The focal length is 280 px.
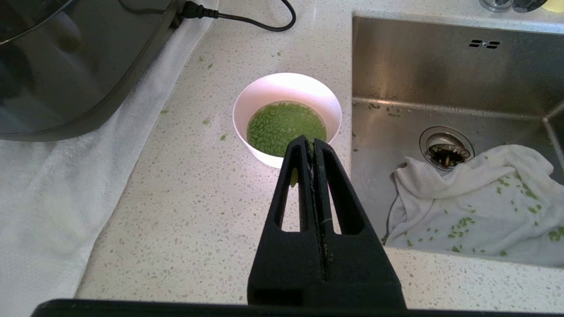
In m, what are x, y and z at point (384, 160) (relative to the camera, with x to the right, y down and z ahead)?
(0.216, 0.002, 0.598)

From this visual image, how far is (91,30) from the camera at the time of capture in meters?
0.28

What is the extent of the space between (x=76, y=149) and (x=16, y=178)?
6.9 centimetres

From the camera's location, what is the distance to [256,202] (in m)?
0.32

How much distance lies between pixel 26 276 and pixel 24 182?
10.8 cm

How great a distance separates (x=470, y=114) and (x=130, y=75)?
2.312ft

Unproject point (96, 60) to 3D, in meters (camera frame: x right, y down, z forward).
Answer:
(-0.189, -0.100, 0.287)

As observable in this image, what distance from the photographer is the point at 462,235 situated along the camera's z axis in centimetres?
48.7

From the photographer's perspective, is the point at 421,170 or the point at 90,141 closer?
the point at 90,141

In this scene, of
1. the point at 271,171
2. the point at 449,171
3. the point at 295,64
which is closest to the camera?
the point at 271,171

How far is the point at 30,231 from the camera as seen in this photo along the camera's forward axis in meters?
0.30

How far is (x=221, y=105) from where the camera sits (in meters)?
0.40

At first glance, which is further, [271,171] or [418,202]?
[418,202]

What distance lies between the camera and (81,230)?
30.7cm

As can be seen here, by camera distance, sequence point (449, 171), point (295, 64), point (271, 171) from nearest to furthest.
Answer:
1. point (271, 171)
2. point (295, 64)
3. point (449, 171)

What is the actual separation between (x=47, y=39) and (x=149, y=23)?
0.468 ft

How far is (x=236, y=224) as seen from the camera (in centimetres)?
30.9

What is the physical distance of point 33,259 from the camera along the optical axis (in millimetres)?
293

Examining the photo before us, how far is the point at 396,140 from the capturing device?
63.0cm

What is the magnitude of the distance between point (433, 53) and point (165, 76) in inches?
19.87

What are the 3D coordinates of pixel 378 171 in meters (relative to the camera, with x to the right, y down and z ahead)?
(0.196, 0.026, 0.582)

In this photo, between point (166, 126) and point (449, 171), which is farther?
point (449, 171)

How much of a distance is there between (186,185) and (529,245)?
0.56m
